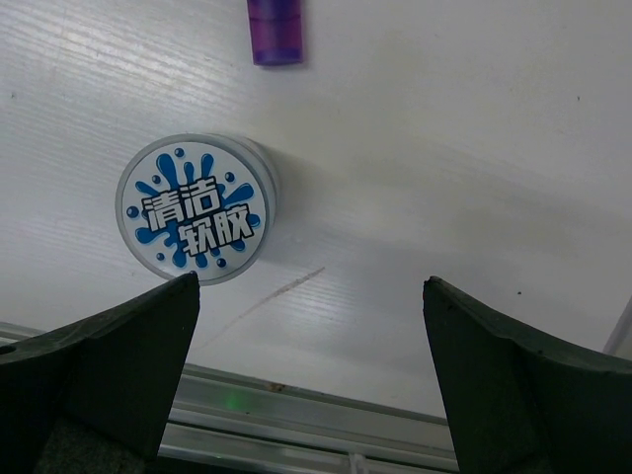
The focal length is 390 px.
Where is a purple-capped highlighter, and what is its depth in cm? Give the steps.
Pixel: (275, 19)
Edge pixels: (251, 33), (300, 30)
Span in the image = √((300 − 251)² + (33 − 30)²) = 49 px
True span ≈ 2.5 cm
Distance from the camera = focal length × true span / span in the image = 390 × 2.5 / 49 = 19.9 cm
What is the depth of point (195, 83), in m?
0.209
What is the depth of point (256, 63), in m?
0.201
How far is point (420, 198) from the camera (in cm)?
23.5
